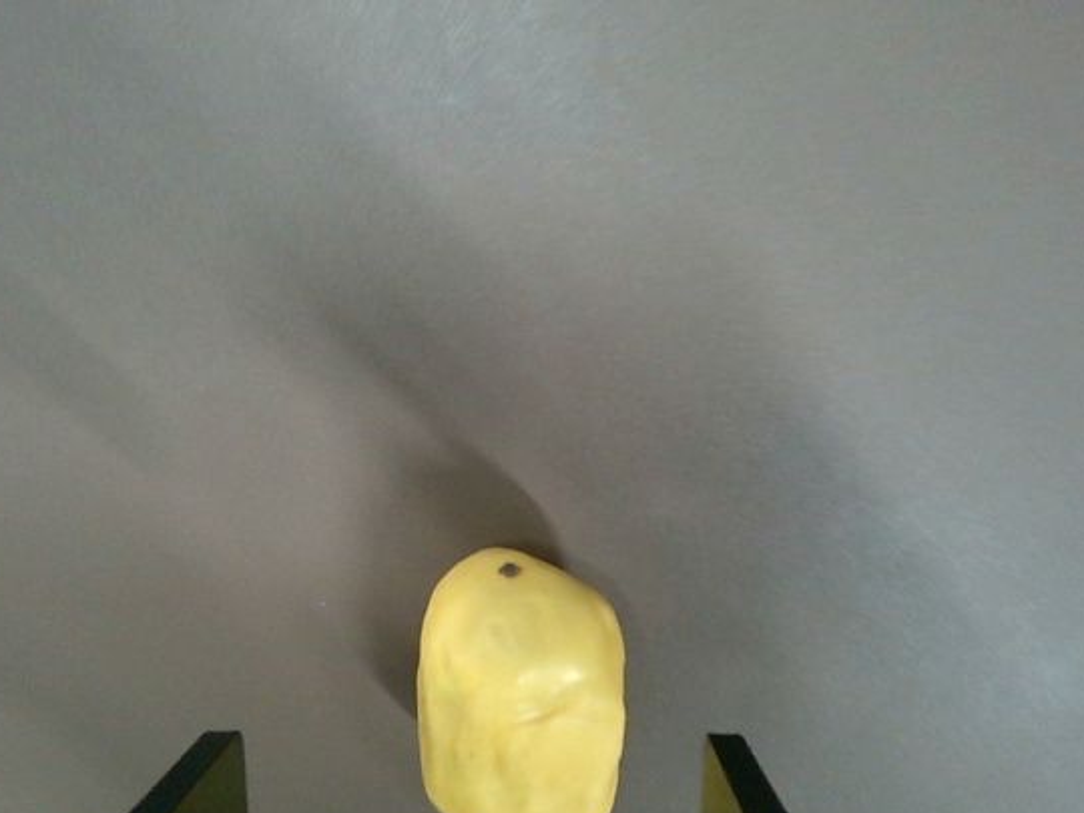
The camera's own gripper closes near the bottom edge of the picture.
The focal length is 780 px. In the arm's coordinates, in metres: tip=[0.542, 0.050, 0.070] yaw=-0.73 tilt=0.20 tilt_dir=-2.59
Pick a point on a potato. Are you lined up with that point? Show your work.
Potato: at (522, 705)
Where the gripper would land: (477, 769)
Offset right in the picture ≈ 0.011 m
Offset up in the picture ≈ 0.018 m
Picture right, in the arm's axes = (cos(yaw), sin(yaw)) = (cos(-0.73), sin(-0.73)) = (0.745, -0.667)
Picture up, in the arm's axes = (-sin(yaw), cos(yaw)) = (0.667, 0.745)
Move = offset right × picture right + offset up × picture up = 0.011 × (0.745, -0.667) + 0.018 × (0.667, 0.745) = (0.020, 0.006) m
New position = tip + move = (0.542, 0.050) + (0.020, 0.006) = (0.562, 0.056) m
Length of the move = √(0.020² + 0.006²) = 0.021 m
Lined up (within 0.02 m)? 0.021 ≥ 0.02, so no
